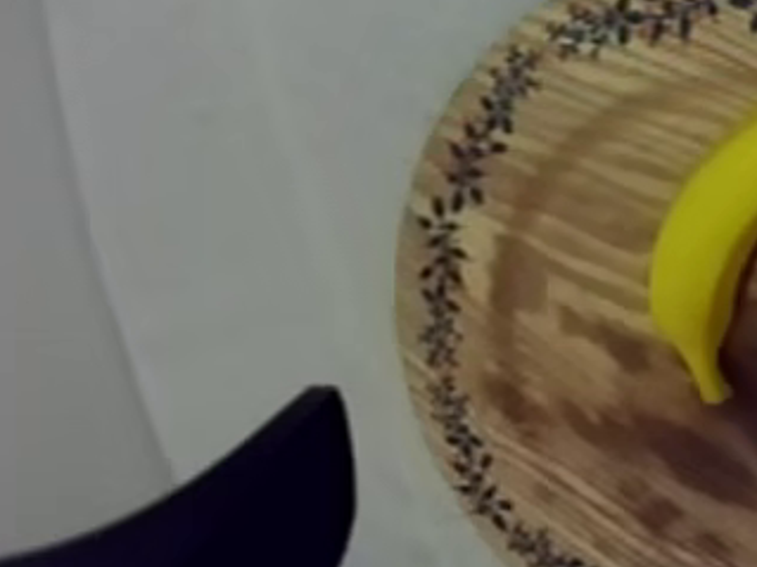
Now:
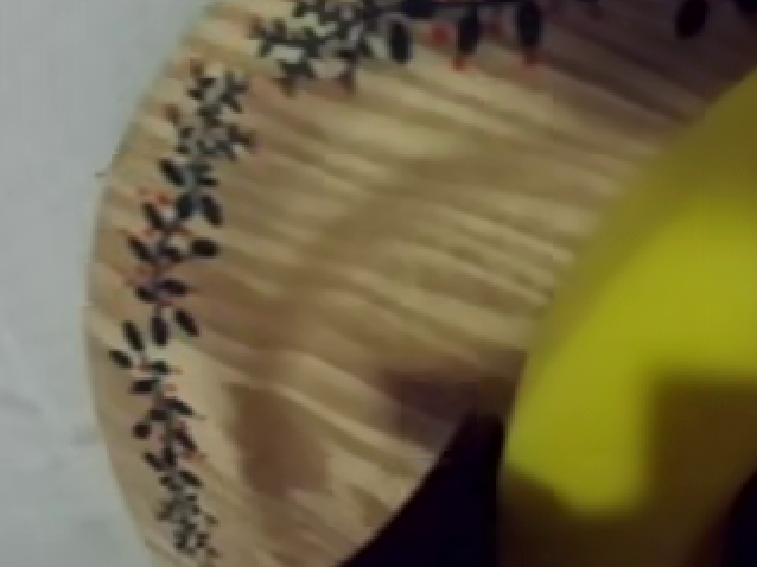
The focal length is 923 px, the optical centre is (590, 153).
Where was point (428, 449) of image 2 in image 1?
[610, 270]
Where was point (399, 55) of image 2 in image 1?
[622, 41]
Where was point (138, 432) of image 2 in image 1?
[423, 275]
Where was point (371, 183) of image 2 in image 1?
[600, 108]
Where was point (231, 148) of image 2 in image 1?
[525, 89]
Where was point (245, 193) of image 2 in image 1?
[529, 114]
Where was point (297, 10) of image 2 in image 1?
[573, 18]
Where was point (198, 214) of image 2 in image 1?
[498, 127]
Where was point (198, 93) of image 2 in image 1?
[511, 60]
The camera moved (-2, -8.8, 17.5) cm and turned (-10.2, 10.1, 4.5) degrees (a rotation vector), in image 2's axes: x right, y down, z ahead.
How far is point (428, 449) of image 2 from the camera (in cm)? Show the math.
Same point in image 1: (610, 270)
Lens distortion: too large to triangulate
Depth ≈ 20.9 cm
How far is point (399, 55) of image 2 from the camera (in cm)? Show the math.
Same point in image 1: (622, 41)
Lens distortion: small
Without the rotation = (622, 41) rotated by (10.2, -10.1, -4.5) degrees = (440, -129)
Parallax in y = -129 − 55 = -184 px
Pixels from centre = -129 − 153 = -282 px
Depth = (focal length × move down − pixels from centre × move ahead) / parallax = (923 × (-8.8) − (-282) × 17.5) / (-184) = (-8122.4 − (-4935)) / (-184) = -3187.4 / (-184) = 17.3 cm
